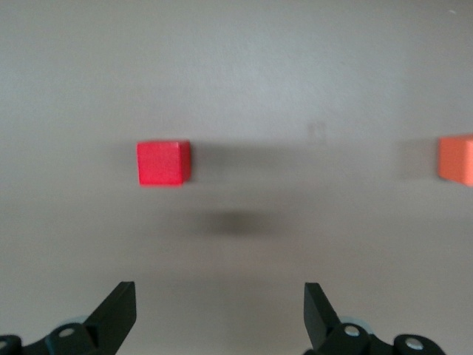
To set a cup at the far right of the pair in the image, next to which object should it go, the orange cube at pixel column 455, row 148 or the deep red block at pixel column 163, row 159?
The orange cube
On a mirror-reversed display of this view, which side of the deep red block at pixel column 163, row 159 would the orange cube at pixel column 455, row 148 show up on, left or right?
Left
